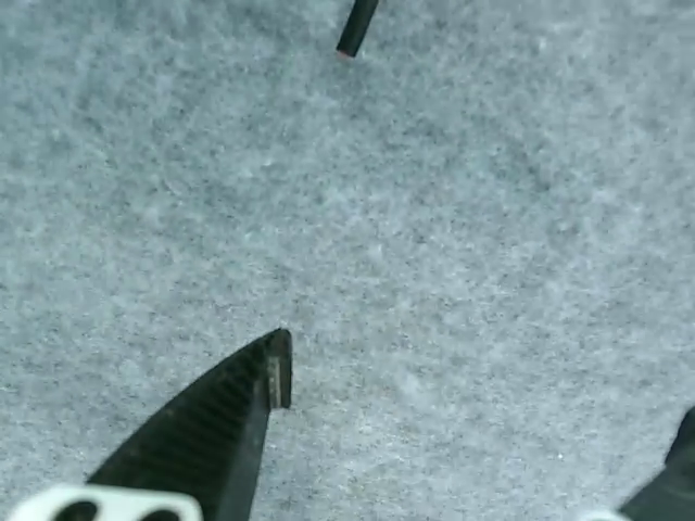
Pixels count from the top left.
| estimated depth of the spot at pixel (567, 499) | 7.6 inches. |
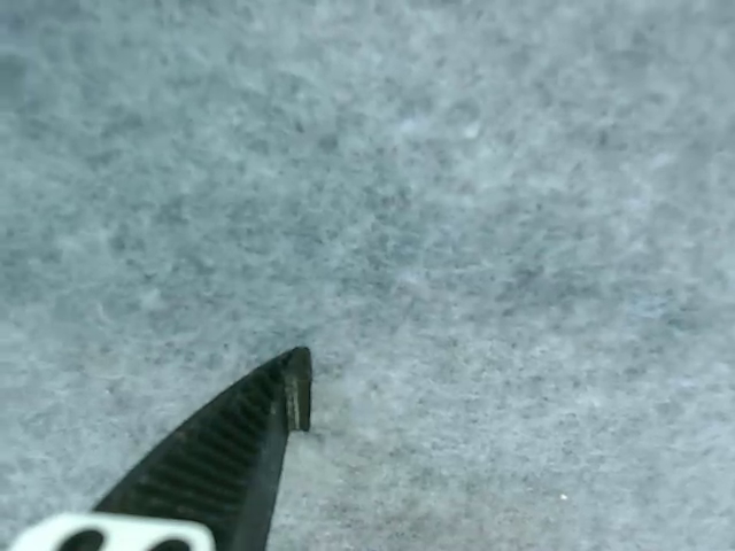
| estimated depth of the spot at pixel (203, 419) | 4.0 inches. |
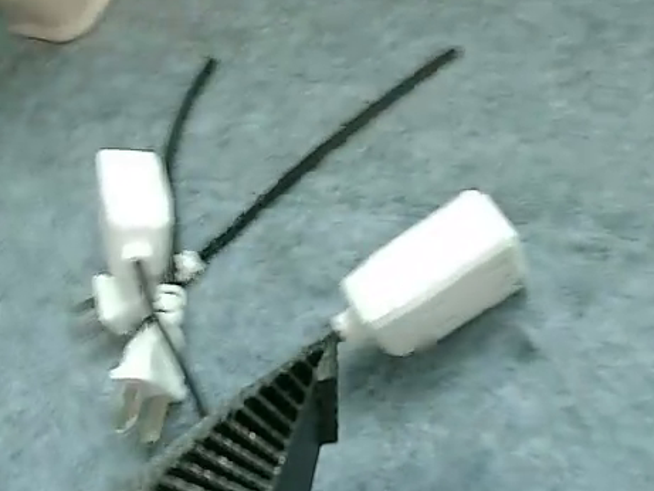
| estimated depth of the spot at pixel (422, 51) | 9.8 inches. |
